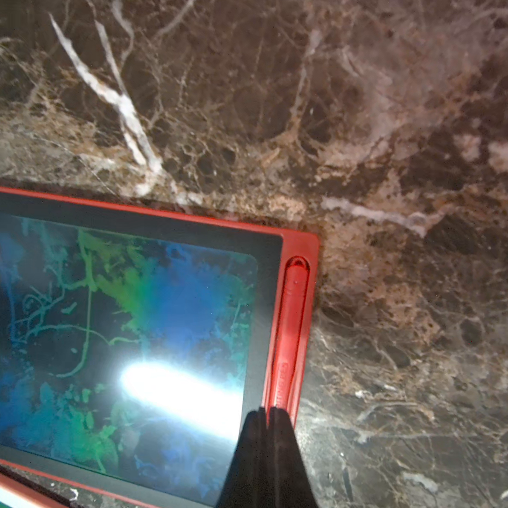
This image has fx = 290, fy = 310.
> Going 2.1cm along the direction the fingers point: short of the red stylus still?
Yes.
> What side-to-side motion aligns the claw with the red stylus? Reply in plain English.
My estimate is 1.3cm right.
